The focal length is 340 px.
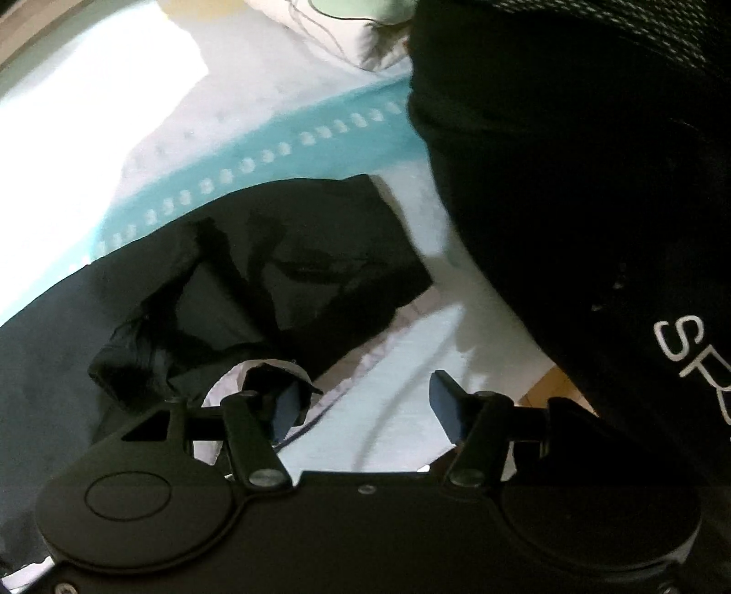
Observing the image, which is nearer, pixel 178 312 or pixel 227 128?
pixel 178 312

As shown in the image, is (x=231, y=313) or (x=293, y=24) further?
(x=293, y=24)

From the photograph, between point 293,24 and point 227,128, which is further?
point 293,24

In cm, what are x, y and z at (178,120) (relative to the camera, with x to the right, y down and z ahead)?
(-16.4, -15.8, 23.5)

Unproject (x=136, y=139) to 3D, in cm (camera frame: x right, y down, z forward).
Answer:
(-20.6, -14.5, 22.9)

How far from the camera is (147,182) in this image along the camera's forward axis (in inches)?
8.30

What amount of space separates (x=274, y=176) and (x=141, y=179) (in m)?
0.11

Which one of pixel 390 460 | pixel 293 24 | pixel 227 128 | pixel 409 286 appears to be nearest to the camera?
pixel 390 460

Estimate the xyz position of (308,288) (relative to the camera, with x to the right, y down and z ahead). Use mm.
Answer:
(-33, -8, 190)

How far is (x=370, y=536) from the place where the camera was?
0.144 ft

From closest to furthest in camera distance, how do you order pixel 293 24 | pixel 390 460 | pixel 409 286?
1. pixel 390 460
2. pixel 409 286
3. pixel 293 24

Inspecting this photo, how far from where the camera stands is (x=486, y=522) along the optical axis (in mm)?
45

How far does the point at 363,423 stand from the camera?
0.17m

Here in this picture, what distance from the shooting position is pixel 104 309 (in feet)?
0.57

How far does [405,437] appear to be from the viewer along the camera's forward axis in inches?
6.74

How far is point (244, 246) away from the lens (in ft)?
0.64

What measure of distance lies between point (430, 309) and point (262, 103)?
21.4 cm

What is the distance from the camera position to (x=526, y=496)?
0.05m

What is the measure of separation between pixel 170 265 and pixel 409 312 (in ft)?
0.48

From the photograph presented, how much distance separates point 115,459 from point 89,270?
0.672 feet

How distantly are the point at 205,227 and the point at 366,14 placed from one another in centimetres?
25.4

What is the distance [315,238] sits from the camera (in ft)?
0.66

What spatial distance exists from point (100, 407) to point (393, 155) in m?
0.26
